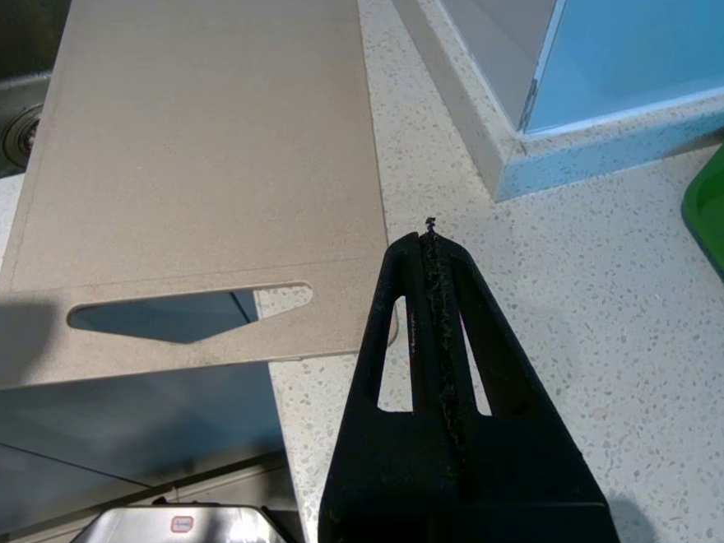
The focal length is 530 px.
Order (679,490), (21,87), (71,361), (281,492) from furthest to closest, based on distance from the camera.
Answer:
(281,492), (21,87), (71,361), (679,490)

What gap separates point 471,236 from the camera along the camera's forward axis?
1.118 feet

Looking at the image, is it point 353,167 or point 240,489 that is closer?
point 353,167

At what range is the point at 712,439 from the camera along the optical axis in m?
0.27

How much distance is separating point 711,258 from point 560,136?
120mm

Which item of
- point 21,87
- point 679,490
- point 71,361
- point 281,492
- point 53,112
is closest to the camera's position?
point 679,490

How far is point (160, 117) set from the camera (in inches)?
15.89

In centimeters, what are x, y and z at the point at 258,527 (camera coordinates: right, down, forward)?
(-16.6, 41.2, 85.3)

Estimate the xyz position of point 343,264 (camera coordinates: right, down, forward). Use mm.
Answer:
(-12, -4, 336)

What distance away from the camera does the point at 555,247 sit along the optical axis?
0.33m

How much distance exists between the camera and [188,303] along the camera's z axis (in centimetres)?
33.4

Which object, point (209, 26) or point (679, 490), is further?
point (209, 26)

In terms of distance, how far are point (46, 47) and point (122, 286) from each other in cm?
58.9

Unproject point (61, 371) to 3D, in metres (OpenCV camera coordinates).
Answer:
(-0.177, 0.059, 0.315)

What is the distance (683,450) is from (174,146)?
375 mm

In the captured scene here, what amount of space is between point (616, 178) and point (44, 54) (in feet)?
2.53

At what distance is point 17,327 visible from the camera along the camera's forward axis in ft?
1.08

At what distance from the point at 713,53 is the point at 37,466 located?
84.5 cm

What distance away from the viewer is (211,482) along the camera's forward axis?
1.12 metres

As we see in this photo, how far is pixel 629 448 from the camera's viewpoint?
27.1cm

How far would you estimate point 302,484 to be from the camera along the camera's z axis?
0.28m

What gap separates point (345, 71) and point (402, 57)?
1.94 inches

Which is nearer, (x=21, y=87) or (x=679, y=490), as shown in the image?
(x=679, y=490)
